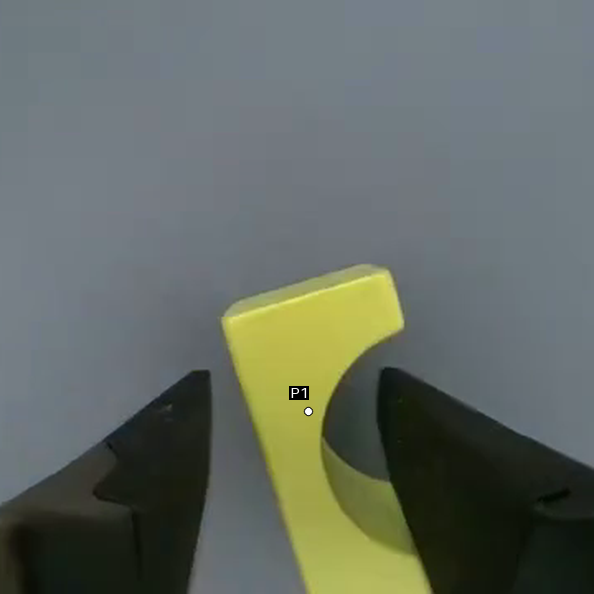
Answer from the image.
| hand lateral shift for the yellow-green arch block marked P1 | Right by 0.1 cm |
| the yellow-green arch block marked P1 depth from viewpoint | 8.9 cm |
